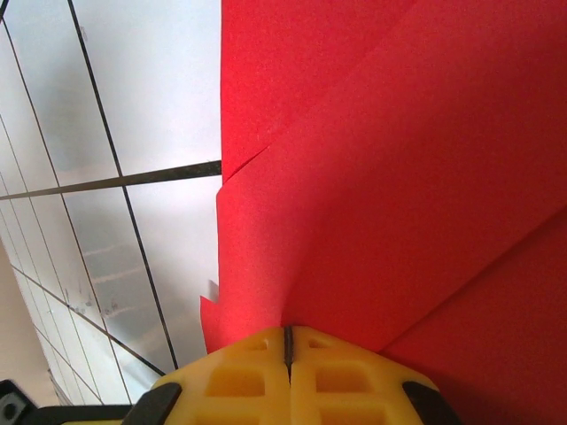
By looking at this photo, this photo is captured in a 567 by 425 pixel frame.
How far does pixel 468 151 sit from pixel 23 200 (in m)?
0.363

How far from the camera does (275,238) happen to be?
0.276ft

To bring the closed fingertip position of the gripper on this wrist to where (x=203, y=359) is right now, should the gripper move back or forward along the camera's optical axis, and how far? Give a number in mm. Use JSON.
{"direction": "back", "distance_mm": 21}

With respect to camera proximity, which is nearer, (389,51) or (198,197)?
(389,51)

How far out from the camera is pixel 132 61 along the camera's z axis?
4.33 inches

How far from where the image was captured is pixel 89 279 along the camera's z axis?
0.228 m

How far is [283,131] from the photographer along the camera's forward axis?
7.4 cm

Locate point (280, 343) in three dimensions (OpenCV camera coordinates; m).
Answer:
(-0.001, 0.028, 0.078)

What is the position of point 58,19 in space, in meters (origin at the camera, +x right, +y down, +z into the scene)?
(-0.091, -0.079, 0.140)

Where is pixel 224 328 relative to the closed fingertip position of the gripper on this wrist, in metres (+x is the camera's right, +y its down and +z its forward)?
(-0.021, 0.002, 0.021)

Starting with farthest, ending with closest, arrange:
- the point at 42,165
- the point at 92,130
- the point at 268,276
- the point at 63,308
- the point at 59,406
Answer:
the point at 63,308 > the point at 42,165 > the point at 92,130 > the point at 59,406 > the point at 268,276

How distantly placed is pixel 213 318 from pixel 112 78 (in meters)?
0.091

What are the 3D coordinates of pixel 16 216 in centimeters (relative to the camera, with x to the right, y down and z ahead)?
(-27.7, 0.0, 36.0)

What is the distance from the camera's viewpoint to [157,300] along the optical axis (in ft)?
0.506

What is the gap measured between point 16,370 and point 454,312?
0.719 meters

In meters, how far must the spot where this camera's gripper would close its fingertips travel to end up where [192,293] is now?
0.050

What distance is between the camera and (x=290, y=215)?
7.9 centimetres

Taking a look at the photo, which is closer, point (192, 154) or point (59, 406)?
point (192, 154)

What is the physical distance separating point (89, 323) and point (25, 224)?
0.479 feet

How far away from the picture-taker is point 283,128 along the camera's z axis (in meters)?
0.074

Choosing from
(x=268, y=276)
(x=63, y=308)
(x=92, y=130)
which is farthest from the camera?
(x=63, y=308)

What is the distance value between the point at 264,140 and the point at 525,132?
1.92 inches

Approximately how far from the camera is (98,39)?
122 mm

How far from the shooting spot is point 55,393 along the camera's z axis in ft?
1.977

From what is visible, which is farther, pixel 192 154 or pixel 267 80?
pixel 192 154

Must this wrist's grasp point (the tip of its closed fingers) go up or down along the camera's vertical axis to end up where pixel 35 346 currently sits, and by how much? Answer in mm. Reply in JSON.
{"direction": "down", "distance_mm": 182}

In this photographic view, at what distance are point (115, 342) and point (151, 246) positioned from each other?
124 mm
